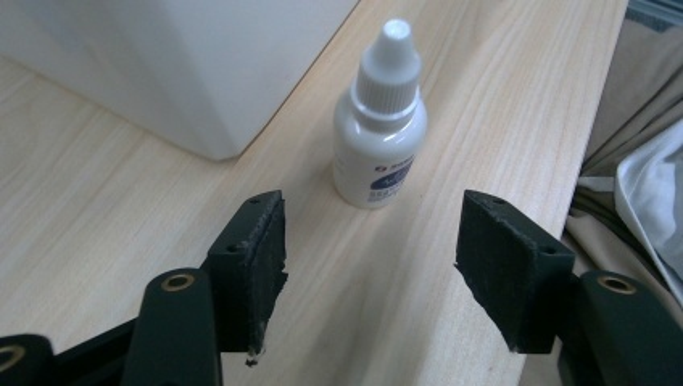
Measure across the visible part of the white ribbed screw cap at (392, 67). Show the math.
Real size ≈ 1.5 cm
Edge pixels: (361, 65), (419, 69)
Size in pixels = √((419 - 361)² + (69 - 65)²) = 58 px
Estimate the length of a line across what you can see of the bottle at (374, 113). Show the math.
Real size ≈ 2.8 cm
Edge pixels: (335, 113), (426, 113)
Size in pixels = 426 - 335 = 91 px
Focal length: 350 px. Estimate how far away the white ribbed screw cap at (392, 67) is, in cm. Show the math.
Distance from the camera = focal length · real size / size in pixels = 350 · 1.5 / 58 = 9.1 cm
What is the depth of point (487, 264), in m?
0.087
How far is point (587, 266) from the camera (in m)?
0.240
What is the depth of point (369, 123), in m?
0.101
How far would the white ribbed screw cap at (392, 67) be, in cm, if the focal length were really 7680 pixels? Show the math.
Distance from the camera = focal length · real size / size in pixels = 7680 · 1.5 / 58 = 198.6 cm
